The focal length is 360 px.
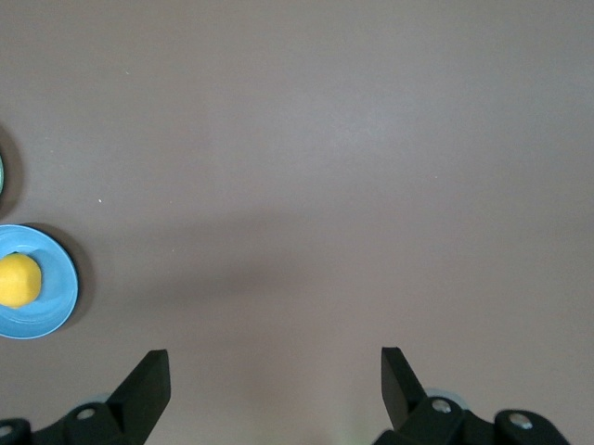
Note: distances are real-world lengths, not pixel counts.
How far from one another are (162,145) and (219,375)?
41.4 centimetres

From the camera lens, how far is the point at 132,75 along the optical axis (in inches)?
22.02

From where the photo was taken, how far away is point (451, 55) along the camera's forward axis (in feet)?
1.824

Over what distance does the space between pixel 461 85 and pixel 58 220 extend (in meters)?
0.694

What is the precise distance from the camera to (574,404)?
65.9cm

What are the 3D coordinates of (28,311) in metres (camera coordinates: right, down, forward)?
(-0.466, 0.150, 0.612)

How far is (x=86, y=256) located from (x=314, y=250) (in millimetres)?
388

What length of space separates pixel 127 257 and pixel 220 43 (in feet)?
1.252

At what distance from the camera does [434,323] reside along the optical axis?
2.069 ft

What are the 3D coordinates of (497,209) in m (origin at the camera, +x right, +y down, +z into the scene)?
(0.332, -0.025, 0.597)

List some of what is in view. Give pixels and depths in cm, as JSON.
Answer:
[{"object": "lemon", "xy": [19, 281], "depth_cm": 55.4}]

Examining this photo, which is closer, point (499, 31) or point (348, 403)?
point (499, 31)

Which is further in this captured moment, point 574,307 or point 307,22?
point 574,307

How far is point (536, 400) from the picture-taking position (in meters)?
0.657

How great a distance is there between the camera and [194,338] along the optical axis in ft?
2.081

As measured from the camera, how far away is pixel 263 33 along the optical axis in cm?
55.0

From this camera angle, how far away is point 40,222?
1.962 feet
